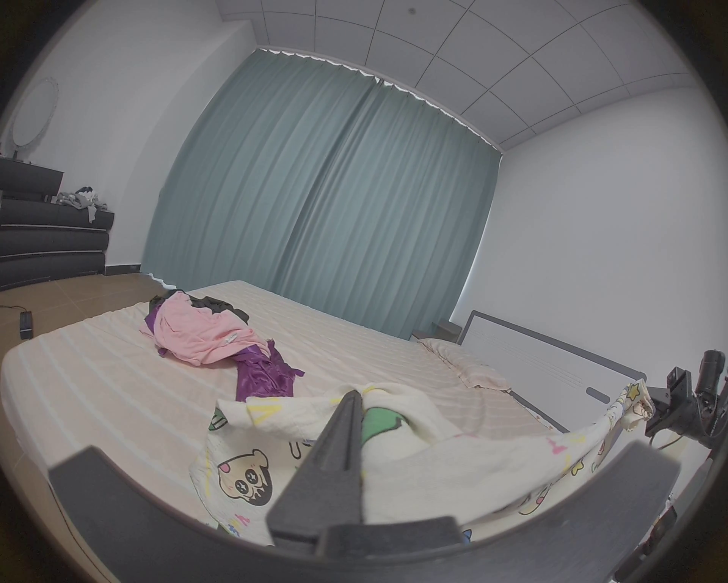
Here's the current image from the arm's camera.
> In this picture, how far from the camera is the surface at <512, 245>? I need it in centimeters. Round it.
I'd say 148 cm.
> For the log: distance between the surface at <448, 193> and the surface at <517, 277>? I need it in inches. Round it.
Close to 42 in.
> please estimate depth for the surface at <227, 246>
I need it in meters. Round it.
1.54 m from the camera.
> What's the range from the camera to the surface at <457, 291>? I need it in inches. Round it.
Roughly 78 in from the viewpoint.
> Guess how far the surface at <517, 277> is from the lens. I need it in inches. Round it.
Looks like 53 in.
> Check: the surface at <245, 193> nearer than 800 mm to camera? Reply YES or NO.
NO.
